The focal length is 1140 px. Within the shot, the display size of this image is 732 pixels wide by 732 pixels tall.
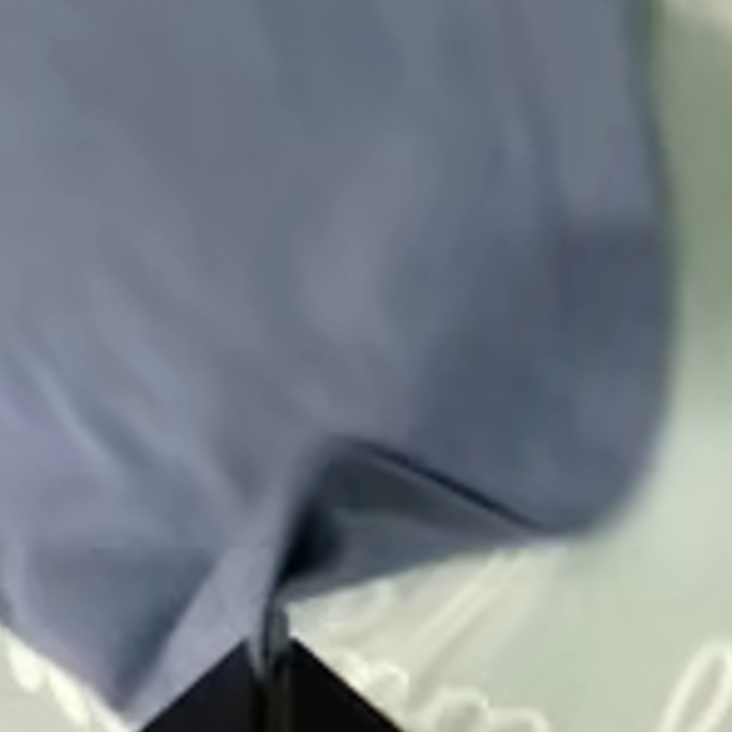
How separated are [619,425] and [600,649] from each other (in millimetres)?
46

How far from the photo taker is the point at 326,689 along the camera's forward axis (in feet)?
0.545

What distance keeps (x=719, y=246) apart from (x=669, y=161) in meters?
0.013

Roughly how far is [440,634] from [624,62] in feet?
0.385

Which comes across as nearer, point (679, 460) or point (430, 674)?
point (679, 460)

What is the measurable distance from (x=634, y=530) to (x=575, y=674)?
0.036 meters

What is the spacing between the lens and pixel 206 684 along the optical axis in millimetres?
168

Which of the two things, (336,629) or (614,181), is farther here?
(336,629)

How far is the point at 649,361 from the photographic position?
17.5cm

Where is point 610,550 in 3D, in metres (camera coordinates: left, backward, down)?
(-0.041, -0.193, 0.031)

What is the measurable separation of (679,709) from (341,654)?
0.251 feet

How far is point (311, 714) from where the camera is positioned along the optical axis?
0.512 ft

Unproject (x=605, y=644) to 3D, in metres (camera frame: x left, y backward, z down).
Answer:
(-0.042, -0.203, 0.049)

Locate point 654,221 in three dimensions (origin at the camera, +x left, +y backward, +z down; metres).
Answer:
(-0.040, -0.165, -0.020)

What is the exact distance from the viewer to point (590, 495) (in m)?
0.192

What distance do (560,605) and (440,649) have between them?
0.110 feet

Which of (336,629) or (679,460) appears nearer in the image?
(679,460)

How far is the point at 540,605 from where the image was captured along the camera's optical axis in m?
0.208

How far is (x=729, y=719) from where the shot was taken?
0.194 m

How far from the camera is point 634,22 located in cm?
15.4

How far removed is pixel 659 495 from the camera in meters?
0.183
